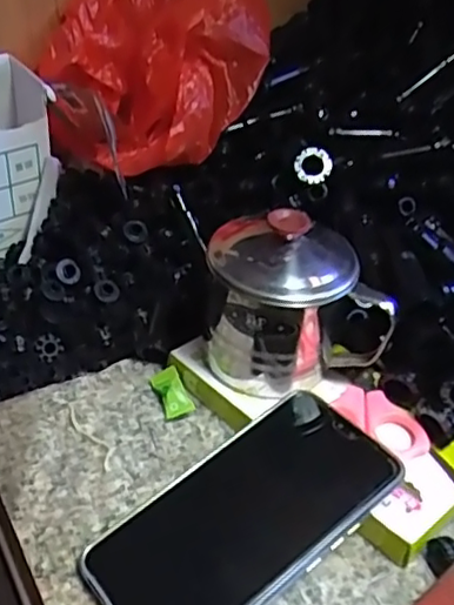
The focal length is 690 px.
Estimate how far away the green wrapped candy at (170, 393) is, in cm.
42.5
